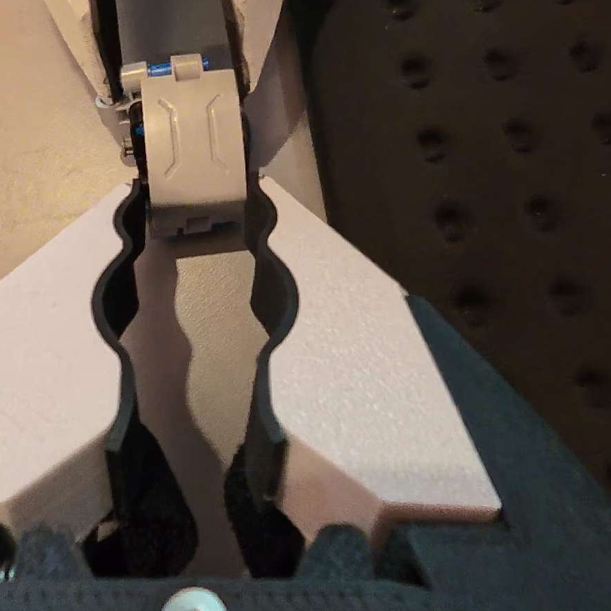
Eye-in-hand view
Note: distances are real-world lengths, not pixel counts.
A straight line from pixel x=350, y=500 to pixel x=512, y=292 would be 9.8 cm long.
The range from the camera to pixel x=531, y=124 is 15.9 cm.
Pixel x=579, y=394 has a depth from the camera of 15.1 cm.
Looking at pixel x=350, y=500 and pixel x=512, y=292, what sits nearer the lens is pixel x=350, y=500.
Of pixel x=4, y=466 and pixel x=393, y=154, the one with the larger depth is pixel x=393, y=154.
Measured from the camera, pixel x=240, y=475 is 15.3 cm away.
